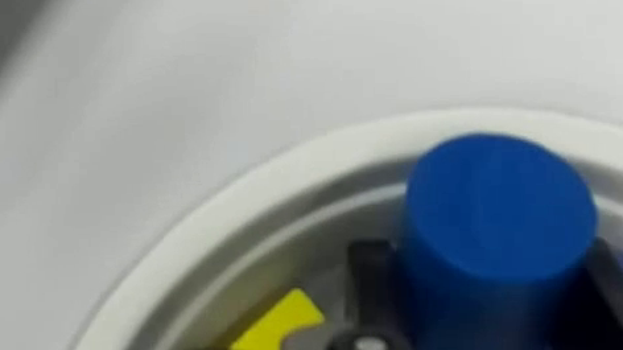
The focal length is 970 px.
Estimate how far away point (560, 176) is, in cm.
16.2
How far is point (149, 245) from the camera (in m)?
0.22
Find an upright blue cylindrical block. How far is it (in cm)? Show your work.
Location: (498, 214)
Endpoints: (400, 245), (554, 306)
Apparent span = √((554 - 400)² + (306 - 245)²) = 166 px
Actual span ≈ 2.6 cm
Depth = focal length · actual span / apparent span = 970 · 2.6 / 166 = 15.2 cm
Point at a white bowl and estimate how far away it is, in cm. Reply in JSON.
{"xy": [236, 214], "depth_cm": 19.3}
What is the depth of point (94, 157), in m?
0.21
